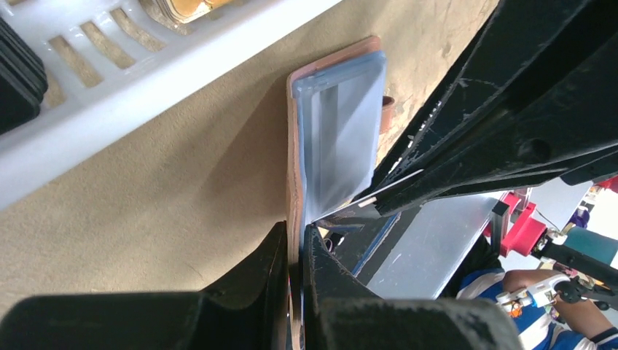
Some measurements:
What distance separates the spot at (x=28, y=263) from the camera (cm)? 11.5 cm
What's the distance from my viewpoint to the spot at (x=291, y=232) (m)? 0.121 m
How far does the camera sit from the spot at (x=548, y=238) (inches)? 34.3 in
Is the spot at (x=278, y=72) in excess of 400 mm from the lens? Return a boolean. false
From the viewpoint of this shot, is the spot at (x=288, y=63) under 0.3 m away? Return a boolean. true
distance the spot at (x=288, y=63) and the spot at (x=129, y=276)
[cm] 12.8 cm
